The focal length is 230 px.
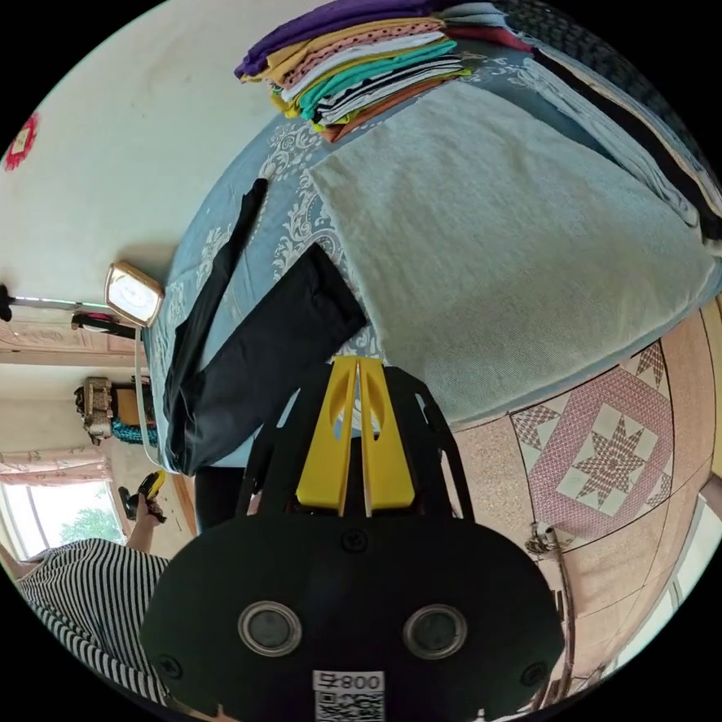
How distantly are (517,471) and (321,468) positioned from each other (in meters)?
0.669

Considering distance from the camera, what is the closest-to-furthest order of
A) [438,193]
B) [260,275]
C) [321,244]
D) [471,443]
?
1. [438,193]
2. [321,244]
3. [260,275]
4. [471,443]

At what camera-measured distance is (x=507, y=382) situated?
12.9cm

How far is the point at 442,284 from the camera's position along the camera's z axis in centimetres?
14.9

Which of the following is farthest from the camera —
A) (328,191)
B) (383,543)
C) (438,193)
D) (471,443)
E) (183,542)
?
(183,542)

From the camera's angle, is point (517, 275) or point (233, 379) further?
point (233, 379)

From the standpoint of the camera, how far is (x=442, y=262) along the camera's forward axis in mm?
150

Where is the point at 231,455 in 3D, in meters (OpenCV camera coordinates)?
(-0.241, 0.176, 0.368)

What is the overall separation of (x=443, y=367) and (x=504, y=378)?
0.040m

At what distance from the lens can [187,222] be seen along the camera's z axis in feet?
1.900

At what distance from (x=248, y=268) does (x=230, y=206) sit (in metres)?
0.248

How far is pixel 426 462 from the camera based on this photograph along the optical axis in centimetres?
6.8

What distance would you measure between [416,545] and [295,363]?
25.0 cm

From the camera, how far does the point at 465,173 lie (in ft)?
0.462

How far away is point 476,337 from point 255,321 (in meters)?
0.300

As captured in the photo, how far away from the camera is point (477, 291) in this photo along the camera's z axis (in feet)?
0.457

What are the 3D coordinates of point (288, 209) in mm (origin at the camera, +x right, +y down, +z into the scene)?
(-108, -230, 295)

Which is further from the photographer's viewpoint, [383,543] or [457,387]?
[457,387]

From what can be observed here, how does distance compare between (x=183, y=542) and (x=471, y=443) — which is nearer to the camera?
(x=471, y=443)

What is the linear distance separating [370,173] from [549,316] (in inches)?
7.79

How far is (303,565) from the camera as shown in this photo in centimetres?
3.8

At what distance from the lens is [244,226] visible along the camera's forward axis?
0.357m

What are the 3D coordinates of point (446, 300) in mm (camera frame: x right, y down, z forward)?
(58, -41, 147)
